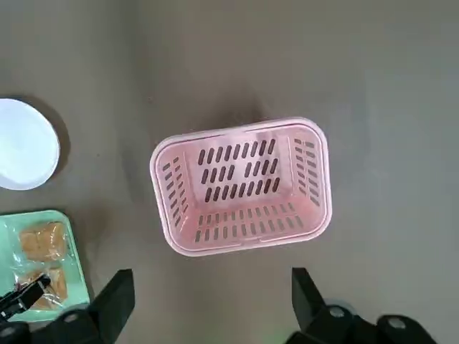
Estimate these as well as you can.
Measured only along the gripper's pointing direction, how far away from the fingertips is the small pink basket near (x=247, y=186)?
about 437 millimetres
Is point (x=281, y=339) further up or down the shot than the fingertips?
down
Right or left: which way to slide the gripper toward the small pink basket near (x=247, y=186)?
right
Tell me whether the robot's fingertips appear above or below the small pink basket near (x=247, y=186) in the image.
below
